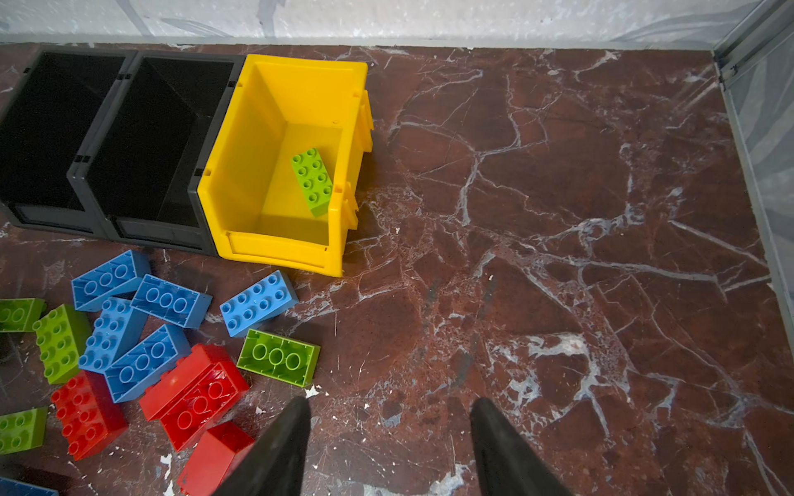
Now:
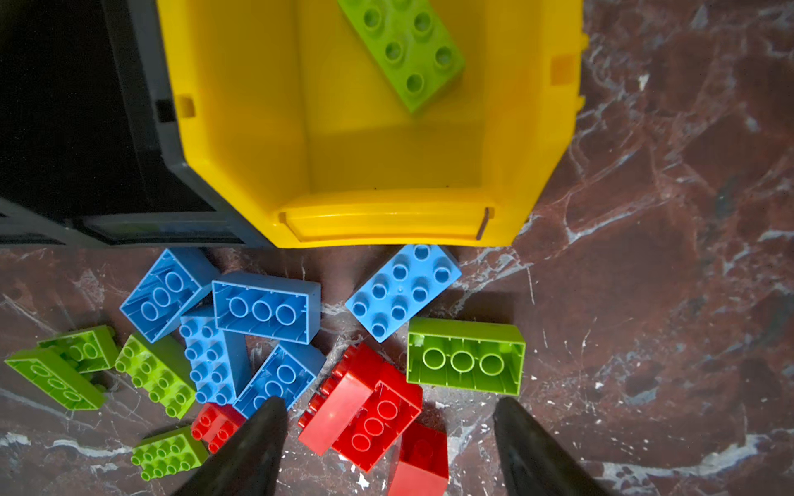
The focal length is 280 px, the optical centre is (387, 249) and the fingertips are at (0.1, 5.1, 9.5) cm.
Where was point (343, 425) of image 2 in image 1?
[178, 392]
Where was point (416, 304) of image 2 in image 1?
[260, 312]
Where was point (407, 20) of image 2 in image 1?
[315, 175]
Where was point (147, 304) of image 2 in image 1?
[93, 282]
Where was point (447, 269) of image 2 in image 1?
[283, 292]
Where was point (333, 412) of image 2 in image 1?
[176, 378]
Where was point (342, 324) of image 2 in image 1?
[215, 331]
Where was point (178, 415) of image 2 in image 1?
[51, 379]
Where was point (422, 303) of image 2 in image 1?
[264, 312]
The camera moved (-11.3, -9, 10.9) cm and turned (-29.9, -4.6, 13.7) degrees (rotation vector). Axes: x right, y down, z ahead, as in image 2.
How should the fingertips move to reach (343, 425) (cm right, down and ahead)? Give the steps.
Match in image 1: (178, 392)
Lens distortion: small
With the camera's turn undone = (178, 392) rotated by (29.9, 4.6, -13.7) degrees = (253, 267)
Shift in y = 267 - 425 = -158 px
Pixels from centre = 267 - 249 = 18 px
Depth = (focal length * move down - pixels from centre * move ahead) / shift = (280 * (-9) - 18 * 10.9) / (-158) = (-2520 - 196.2) / (-158) = -2716.2 / (-158) = 17.2 cm
Right of the camera ≈ -2.7 cm
Down from the camera ≈ 10.1 cm
Offset = (right, down, depth) - fingertips = (-2.7, 10.1, 17.2) - (0.1, 5.1, 9.5) = (-2.8, 5.0, 7.7) cm
Between the fingers? no
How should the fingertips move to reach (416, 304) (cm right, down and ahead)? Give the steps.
Match in image 1: (260, 312)
Lens distortion: small
With the camera's turn undone = (260, 312) rotated by (29.9, 4.6, -13.7) degrees = (287, 189)
Shift in x = 287 - 416 = -129 px
Pixels from centre = 287 - 387 = -100 px
Depth = (focal length * move right - pixels from centre * move ahead) / shift = (280 * (-11.3) - (-100) * 10.9) / (-129) = (-3164 - (-1090)) / (-129) = -2074 / (-129) = 16.1 cm
Right of the camera ≈ 1.6 cm
Down from the camera ≈ 3.0 cm
Offset = (right, down, depth) - fingertips = (1.6, 3.0, 16.1) - (0.1, 5.1, 9.5) = (1.5, -2.1, 6.6) cm
Between the fingers? no
